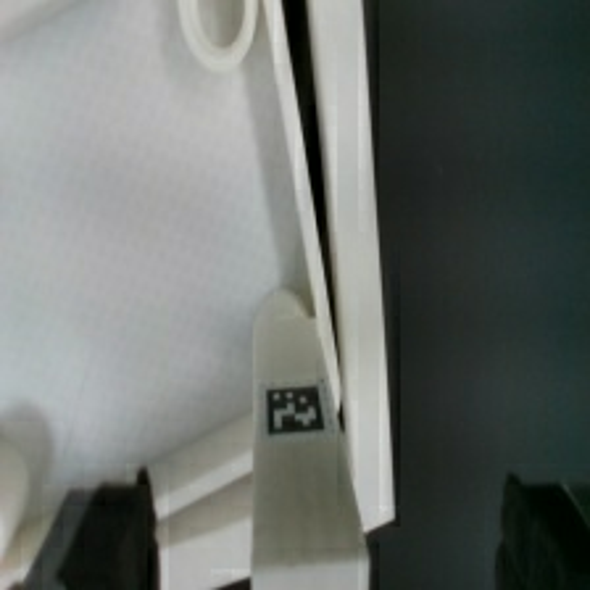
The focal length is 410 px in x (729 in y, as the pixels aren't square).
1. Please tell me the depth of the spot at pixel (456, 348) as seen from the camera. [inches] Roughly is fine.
I'd estimate 10 in.
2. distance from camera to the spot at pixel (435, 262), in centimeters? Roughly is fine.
Depth: 24 cm.
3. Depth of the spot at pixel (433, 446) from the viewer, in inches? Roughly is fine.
I'd estimate 10 in.
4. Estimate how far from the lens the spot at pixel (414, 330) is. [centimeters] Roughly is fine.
Its depth is about 24 cm.
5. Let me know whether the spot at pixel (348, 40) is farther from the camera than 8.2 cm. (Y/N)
Y
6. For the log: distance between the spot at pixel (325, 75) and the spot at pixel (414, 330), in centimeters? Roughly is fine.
Straight line: 10 cm.
